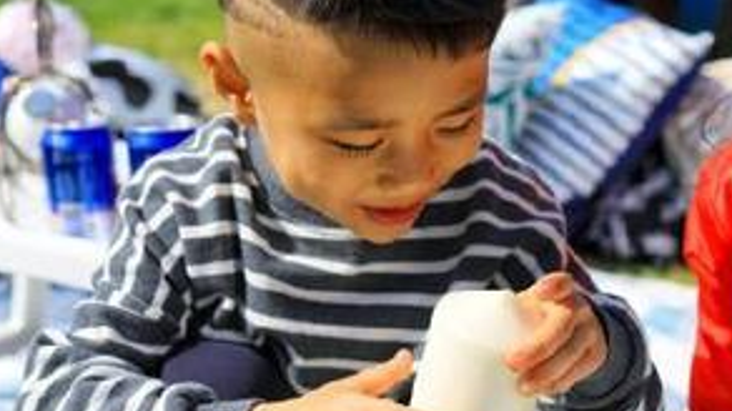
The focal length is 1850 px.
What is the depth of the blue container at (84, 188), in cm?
240.6
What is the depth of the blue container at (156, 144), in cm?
242.8
